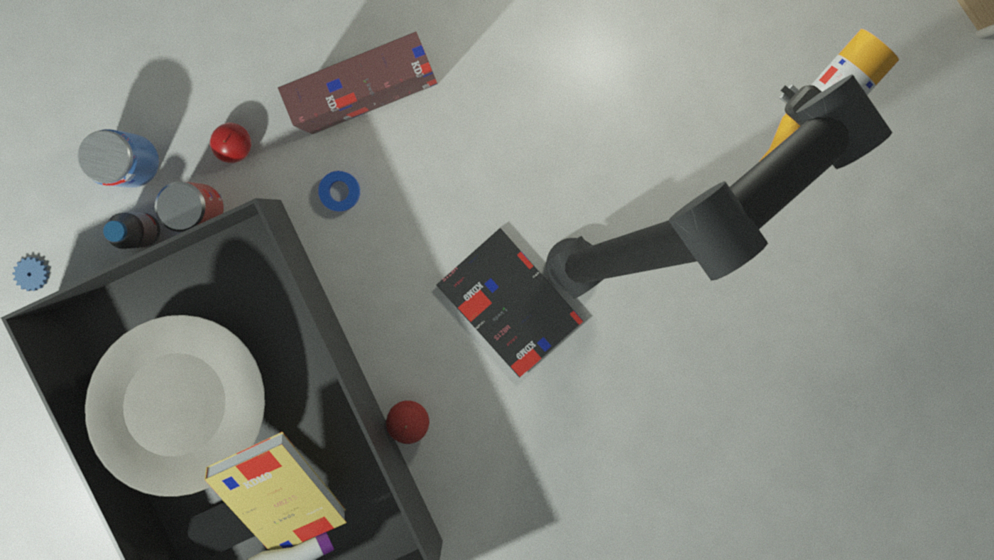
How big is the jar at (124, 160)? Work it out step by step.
True size ≈ 12.4 cm
Edge pixels: (78, 150), (157, 168)
Apparent size = √((157 − 78)² + (168 − 150)²) = 81 px
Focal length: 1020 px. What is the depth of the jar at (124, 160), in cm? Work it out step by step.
Depth = focal length × true size ÷ apparent size = 1020 × 12.4 ÷ 81 = 156.1 cm
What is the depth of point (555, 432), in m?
1.624
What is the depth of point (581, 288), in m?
1.482
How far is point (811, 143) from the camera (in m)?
0.972
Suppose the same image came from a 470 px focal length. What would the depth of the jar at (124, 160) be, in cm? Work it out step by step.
Depth = focal length × true size ÷ apparent size = 470 × 12.4 ÷ 81 = 72.0 cm
